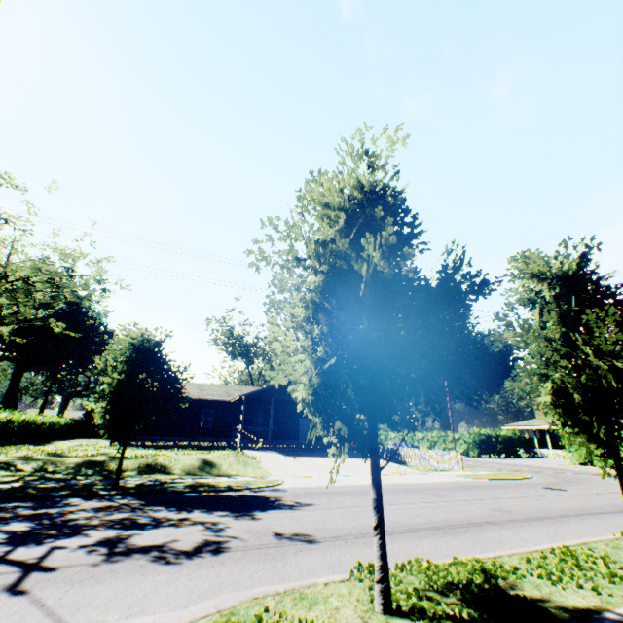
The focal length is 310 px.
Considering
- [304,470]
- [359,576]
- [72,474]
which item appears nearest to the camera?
[359,576]

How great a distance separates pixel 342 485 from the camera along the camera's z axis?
560 inches

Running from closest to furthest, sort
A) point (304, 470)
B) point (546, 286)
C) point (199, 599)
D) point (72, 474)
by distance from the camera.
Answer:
point (199, 599)
point (546, 286)
point (72, 474)
point (304, 470)

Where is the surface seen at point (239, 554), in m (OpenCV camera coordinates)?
(-1.36, 4.63, 5.94)

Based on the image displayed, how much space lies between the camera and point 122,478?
1478cm

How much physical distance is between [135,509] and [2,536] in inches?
121

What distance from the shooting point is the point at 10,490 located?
10.9 meters

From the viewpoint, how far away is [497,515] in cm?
947

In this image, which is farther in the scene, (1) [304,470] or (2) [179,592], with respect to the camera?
(1) [304,470]

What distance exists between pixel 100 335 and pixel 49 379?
1879cm

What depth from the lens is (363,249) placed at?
4941mm

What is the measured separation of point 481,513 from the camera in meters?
9.65

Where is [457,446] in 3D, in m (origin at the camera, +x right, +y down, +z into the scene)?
(18.51, 17.15, 39.62)

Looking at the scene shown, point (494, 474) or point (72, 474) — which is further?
point (494, 474)

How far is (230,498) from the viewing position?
10.9 m

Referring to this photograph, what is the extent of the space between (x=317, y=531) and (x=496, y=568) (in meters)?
3.79

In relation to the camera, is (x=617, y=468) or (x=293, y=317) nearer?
(x=293, y=317)

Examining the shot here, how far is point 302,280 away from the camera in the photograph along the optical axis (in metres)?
5.10

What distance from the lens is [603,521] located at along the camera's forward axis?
9133 mm

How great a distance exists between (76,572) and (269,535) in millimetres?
3607

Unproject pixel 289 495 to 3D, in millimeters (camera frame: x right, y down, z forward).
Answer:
(-809, 6815, 11508)

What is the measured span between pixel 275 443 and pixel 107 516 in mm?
19311

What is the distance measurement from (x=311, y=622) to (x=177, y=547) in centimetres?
379
